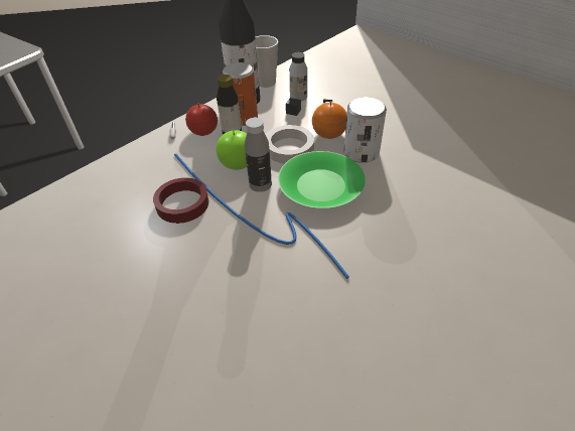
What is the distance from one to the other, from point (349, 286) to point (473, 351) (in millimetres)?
194

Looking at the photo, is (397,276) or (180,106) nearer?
(397,276)

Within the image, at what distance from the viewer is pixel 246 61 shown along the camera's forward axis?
95.1 centimetres

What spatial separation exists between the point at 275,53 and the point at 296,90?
10.6 cm

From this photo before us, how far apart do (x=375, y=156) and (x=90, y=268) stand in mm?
563

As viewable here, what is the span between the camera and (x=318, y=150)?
904mm

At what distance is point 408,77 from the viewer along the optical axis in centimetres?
111.4

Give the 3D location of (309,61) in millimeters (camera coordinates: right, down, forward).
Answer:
(61, -423, 1186)

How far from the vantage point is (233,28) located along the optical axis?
2.940 feet

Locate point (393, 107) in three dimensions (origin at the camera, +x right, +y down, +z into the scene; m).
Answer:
(0.251, -0.257, 1.015)

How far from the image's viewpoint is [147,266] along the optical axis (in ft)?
2.295

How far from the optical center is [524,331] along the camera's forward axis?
597 millimetres

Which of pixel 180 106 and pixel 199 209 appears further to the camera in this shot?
pixel 180 106

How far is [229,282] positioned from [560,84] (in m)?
0.957

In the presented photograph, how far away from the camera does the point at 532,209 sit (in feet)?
2.509

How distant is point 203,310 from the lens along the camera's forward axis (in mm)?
638
